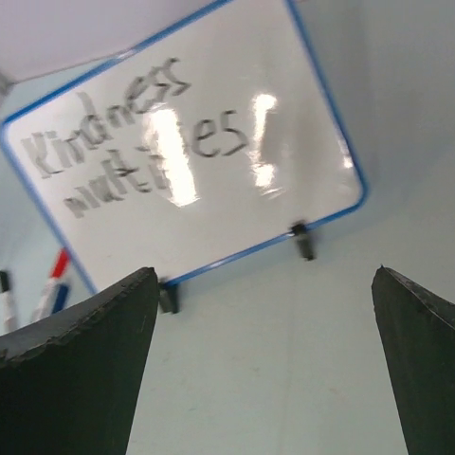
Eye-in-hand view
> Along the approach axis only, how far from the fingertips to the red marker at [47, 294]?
Close to 169 mm.
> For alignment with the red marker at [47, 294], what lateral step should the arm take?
Something like 267 mm left.
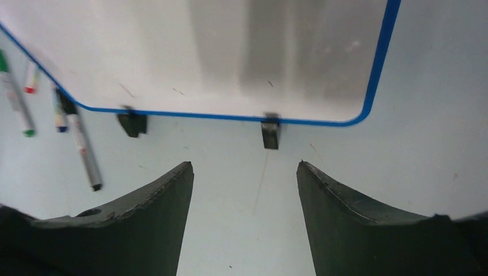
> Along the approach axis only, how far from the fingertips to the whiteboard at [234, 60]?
Close to 72 mm.
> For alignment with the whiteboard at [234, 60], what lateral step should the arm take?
Something like 8 mm left.
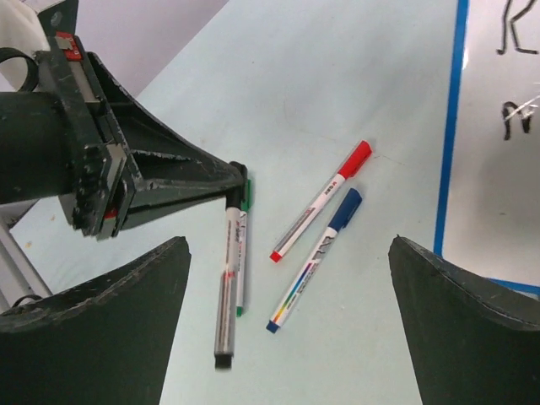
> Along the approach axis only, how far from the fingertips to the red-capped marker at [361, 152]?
Close to 174 mm.
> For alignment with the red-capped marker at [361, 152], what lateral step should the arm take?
Something like 66 mm right.
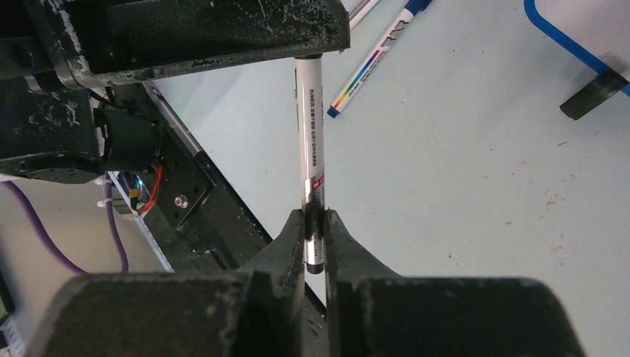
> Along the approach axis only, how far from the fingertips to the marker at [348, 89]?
Close to 144 mm.
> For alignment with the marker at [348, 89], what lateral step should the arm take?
Something like 26 mm right.
